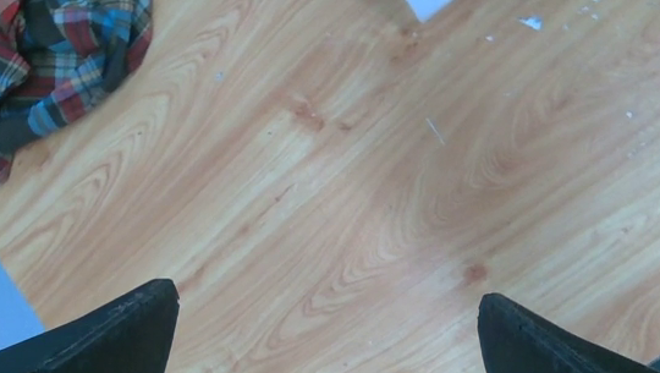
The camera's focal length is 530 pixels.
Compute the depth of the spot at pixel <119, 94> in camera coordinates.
452 millimetres.
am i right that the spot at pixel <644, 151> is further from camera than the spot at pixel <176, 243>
No.
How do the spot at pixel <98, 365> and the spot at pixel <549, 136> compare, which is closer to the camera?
The spot at pixel <98, 365>.
